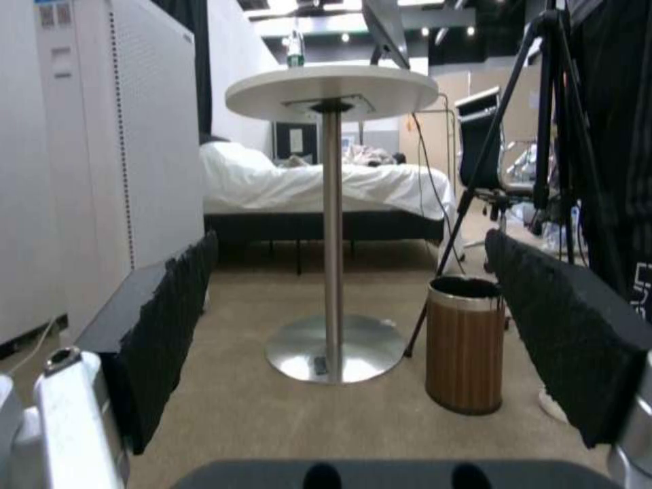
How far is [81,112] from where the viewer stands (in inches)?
45.90

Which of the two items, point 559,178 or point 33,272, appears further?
point 33,272

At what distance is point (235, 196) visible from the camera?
8.450 feet

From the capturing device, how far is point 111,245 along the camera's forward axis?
120.9cm

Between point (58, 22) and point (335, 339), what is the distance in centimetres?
132.0

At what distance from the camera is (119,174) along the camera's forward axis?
3.872 feet

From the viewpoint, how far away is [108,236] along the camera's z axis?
120.6 centimetres

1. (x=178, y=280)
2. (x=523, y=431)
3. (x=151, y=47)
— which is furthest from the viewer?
(x=151, y=47)

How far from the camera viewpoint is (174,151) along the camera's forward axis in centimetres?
147.6

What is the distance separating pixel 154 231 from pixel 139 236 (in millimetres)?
82

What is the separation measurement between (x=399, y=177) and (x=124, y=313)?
7.947 feet

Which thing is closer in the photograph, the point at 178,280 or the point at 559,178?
the point at 178,280

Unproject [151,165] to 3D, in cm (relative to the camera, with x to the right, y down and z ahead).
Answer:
(-69.8, -23.9, 132.0)

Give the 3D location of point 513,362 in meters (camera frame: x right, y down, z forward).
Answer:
(0.709, 0.333, 1.238)

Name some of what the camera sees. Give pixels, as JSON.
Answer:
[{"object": "round table", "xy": [332, 92]}]

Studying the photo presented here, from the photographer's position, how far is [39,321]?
5.060 feet

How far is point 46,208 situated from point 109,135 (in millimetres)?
704

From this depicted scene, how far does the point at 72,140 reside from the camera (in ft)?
3.876
